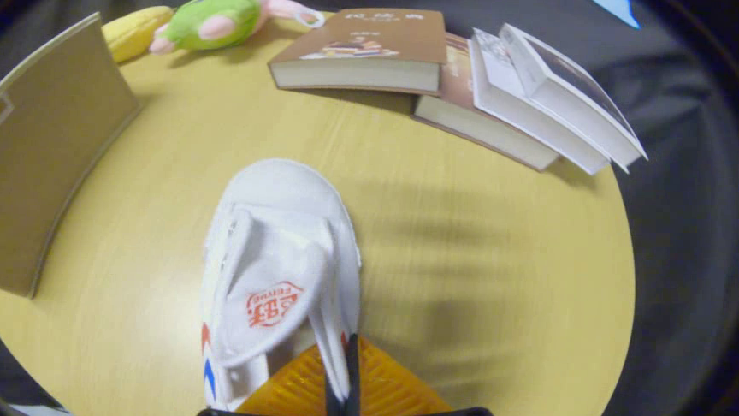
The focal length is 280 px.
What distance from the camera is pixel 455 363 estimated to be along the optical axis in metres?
0.168

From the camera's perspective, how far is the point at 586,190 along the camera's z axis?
0.952 ft

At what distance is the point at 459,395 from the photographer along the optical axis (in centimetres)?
15.6

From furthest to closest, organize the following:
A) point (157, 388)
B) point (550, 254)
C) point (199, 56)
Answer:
point (199, 56)
point (550, 254)
point (157, 388)

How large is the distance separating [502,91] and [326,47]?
173 millimetres

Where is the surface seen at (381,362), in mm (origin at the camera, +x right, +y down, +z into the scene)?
(7, 81, 112)

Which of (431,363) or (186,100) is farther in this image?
(186,100)

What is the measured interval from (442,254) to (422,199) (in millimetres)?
53

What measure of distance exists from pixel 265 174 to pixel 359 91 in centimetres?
17.3

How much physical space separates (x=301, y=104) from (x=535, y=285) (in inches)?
11.55

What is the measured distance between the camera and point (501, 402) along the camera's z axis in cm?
15.6

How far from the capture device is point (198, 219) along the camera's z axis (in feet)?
0.607

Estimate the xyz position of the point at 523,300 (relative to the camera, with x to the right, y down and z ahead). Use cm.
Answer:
(13.3, 8.6, 20.1)

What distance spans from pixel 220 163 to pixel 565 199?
0.359m

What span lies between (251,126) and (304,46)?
11.8cm

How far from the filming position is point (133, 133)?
21.2 centimetres

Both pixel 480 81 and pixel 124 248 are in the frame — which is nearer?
pixel 124 248

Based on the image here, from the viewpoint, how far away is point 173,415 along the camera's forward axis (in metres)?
0.107

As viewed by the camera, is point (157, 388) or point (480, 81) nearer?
point (157, 388)

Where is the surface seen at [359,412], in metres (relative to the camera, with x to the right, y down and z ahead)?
(-0.002, 0.081, 0.073)

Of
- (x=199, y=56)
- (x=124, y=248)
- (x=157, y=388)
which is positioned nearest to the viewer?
(x=157, y=388)

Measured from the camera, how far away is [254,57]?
29.2 cm

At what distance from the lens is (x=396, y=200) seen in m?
0.222
